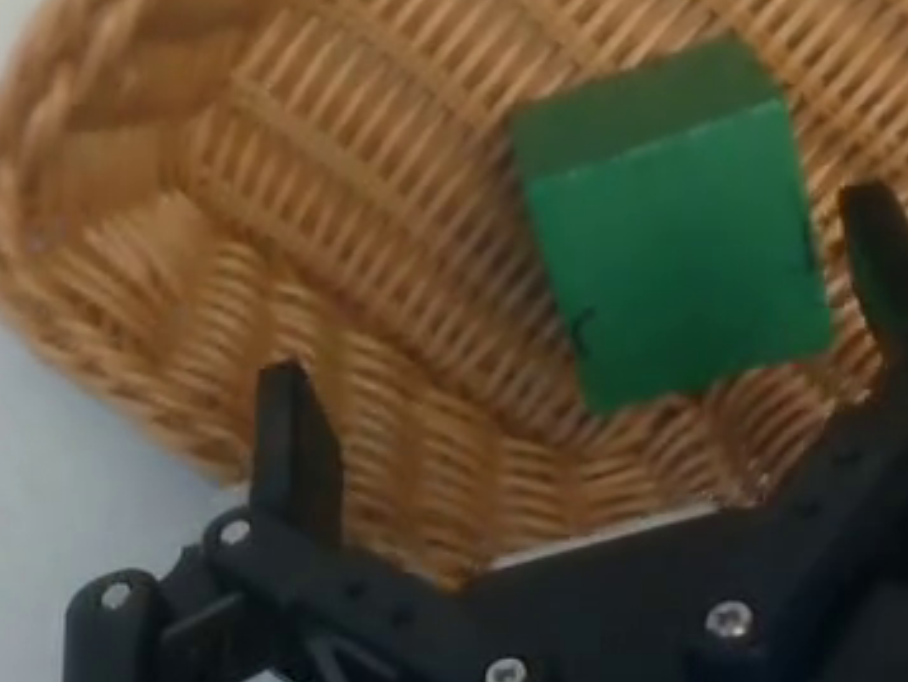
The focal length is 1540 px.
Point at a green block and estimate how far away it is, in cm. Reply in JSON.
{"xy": [657, 171], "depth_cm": 27.9}
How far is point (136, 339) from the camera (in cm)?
31.1
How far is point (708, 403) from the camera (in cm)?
35.4
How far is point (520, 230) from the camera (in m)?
0.34
